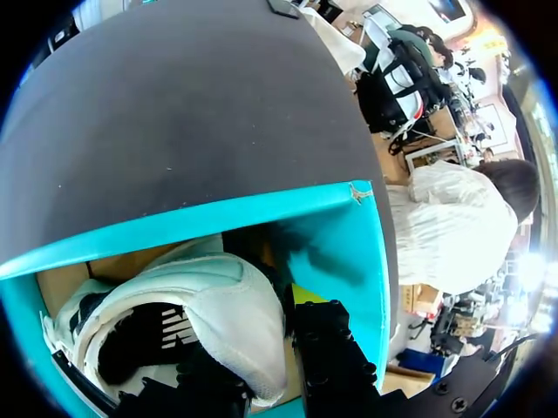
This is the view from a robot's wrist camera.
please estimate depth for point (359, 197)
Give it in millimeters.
68 millimeters.
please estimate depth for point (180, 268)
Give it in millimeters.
79 millimeters.
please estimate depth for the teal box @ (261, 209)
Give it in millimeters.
53 millimeters.
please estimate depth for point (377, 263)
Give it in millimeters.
71 millimeters.
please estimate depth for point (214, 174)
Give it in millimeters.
183 millimeters.
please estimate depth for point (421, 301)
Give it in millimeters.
1264 millimeters.
